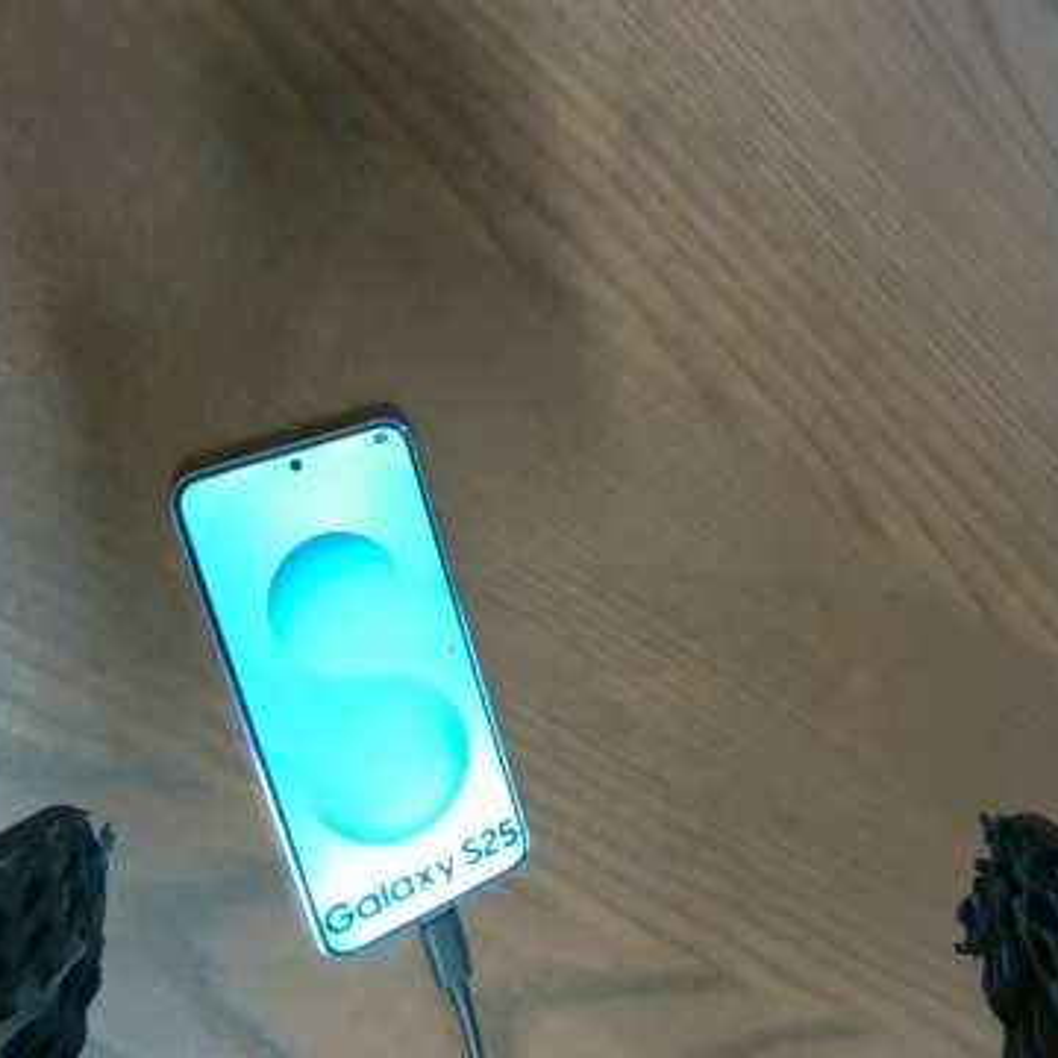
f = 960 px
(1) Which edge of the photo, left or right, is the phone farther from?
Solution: right
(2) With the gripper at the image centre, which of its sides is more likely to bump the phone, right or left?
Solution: left
